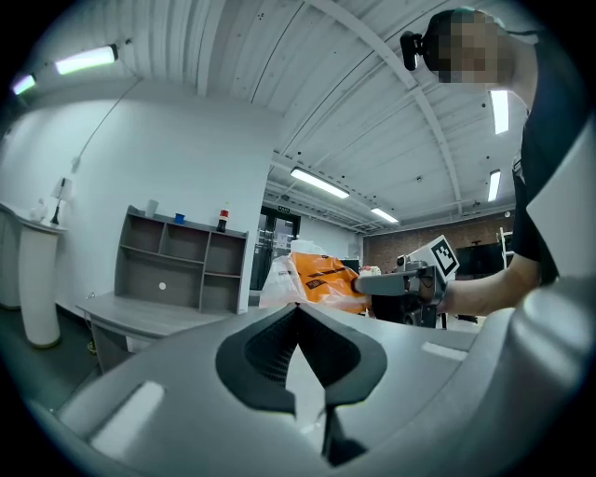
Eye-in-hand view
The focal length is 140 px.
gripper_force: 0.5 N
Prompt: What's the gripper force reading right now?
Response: 0.5 N

Prompt: Determine the distance from the point at (x=294, y=298) to the point located at (x=316, y=278). Answer in m. Round it.
Response: Approximately 0.05m.

Prompt: Any idea how far the point at (x=278, y=156) is from the point at (x=380, y=254), in m? Round it.
Response: Roughly 5.05m.

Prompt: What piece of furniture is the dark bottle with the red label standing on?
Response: The grey desk's shelf unit, on top

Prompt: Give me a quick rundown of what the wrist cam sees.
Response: A fisheye view of an indoor room with a pale surface in front and dark gripper jaws at the bottom. A person in a dark top with something strapped to their head is on the right, with a dark gripper device at their hand next to an orange and clear plastic package. A grey desk with shelves stands against the white wall on the left.

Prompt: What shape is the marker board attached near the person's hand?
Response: Square

Prompt: Report the depth value at the point located at (x=316, y=278). Answer in m. Round it.
Response: Looks like 0.18m.

